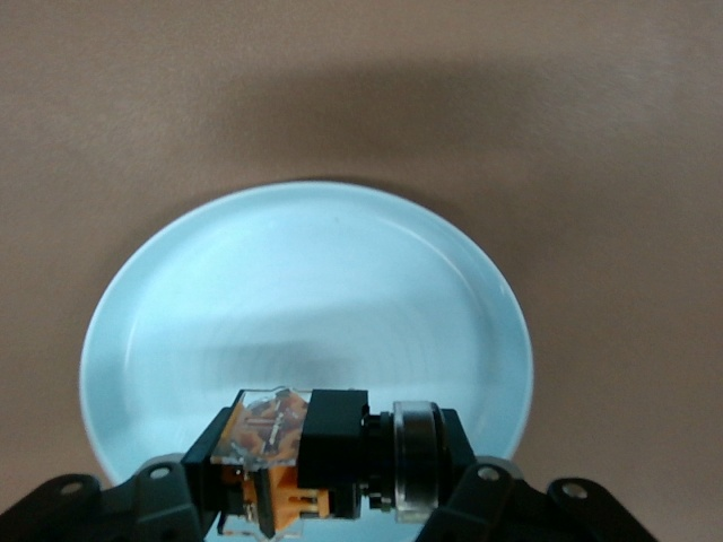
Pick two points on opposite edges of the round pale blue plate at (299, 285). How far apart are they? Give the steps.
True span ~ 17.0 cm
Opposite edges: (86, 339), (520, 311)
Span in pixels = sqrt((520 - 86)**2 + (339 - 311)**2) = 435 px
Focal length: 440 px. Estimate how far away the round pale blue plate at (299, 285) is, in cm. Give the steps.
Depth = focal length * true span / span in pixels = 440 * 17.0 / 435 = 17.2 cm
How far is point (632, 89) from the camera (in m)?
0.171
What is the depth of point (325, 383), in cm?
19.4
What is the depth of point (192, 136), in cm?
16.2
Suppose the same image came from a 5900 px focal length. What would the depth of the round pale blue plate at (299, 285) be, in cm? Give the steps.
Depth = focal length * true span / span in pixels = 5900 * 17.0 / 435 = 230.6 cm
